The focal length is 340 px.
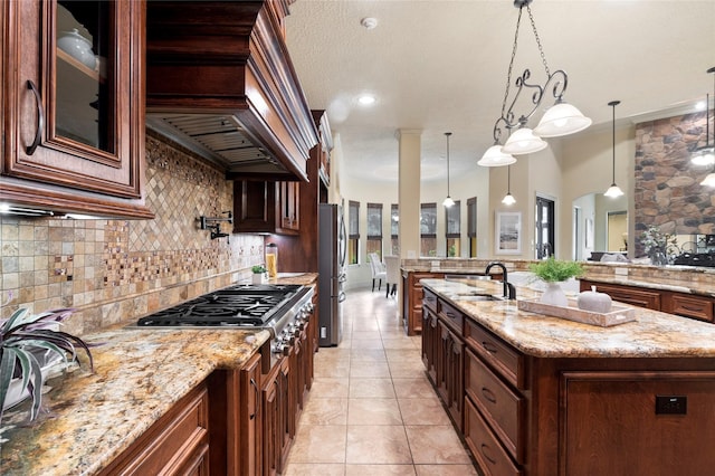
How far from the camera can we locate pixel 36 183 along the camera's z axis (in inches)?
27.9

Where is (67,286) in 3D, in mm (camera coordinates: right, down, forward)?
(-1058, 177, 1231)

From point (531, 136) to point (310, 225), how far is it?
238 centimetres

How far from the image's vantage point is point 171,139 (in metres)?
1.86

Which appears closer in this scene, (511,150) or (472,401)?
(472,401)

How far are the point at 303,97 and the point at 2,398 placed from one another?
1802 millimetres

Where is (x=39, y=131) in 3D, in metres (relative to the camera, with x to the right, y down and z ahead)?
(-0.65, -0.22, 0.69)

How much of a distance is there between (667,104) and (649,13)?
2.41m

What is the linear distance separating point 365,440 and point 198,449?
1497 millimetres

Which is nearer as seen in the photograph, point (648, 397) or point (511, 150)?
point (648, 397)

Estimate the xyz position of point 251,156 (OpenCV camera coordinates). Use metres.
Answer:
(-0.72, -0.56, 2.32)

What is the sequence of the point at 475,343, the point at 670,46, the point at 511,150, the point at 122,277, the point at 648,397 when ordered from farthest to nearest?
the point at 670,46
the point at 511,150
the point at 475,343
the point at 122,277
the point at 648,397

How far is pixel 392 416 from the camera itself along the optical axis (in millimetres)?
2496

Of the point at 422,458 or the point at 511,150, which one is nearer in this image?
the point at 422,458

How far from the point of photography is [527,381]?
129cm

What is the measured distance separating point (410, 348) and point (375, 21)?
342cm

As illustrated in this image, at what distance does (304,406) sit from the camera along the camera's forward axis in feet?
8.46

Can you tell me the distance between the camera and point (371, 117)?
474cm

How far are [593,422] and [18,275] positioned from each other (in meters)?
2.01

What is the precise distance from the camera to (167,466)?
32.1 inches

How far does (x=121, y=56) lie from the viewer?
0.96 meters

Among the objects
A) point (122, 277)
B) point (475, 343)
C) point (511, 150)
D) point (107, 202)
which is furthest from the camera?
point (511, 150)

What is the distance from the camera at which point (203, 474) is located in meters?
1.01
